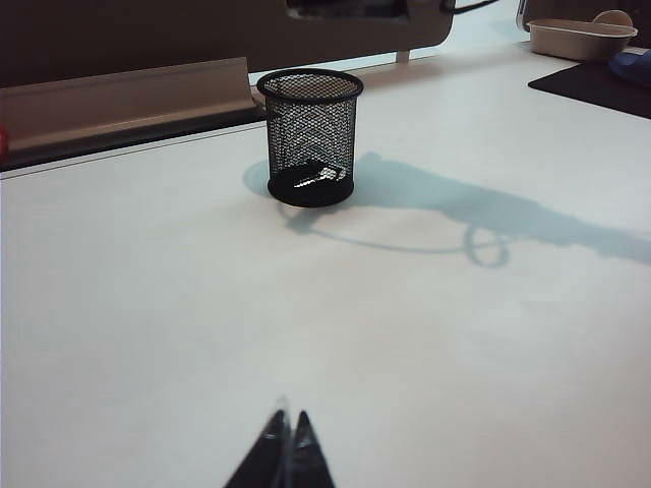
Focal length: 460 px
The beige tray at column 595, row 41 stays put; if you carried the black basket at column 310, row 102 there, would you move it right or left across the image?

right

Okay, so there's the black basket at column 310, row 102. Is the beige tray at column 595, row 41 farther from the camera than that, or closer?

farther

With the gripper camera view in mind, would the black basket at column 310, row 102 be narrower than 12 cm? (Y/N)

Y

